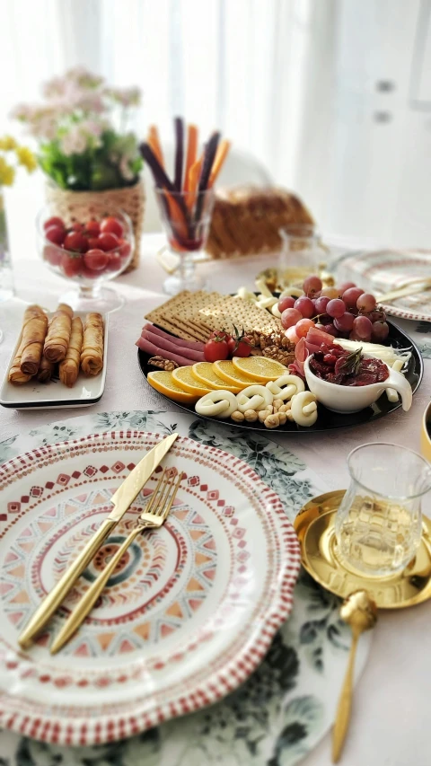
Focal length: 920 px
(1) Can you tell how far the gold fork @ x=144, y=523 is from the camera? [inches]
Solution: About 29.1 in from the camera.
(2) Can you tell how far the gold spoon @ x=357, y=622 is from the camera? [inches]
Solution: About 25.7 in from the camera.
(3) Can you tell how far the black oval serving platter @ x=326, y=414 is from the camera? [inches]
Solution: About 34.5 in from the camera.
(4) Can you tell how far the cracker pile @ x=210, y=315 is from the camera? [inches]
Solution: About 40.9 in from the camera.
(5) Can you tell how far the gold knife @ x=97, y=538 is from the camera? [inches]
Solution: About 28.0 in from the camera.
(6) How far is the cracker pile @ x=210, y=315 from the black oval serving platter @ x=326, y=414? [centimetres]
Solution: About 22.3 cm, straight-line.
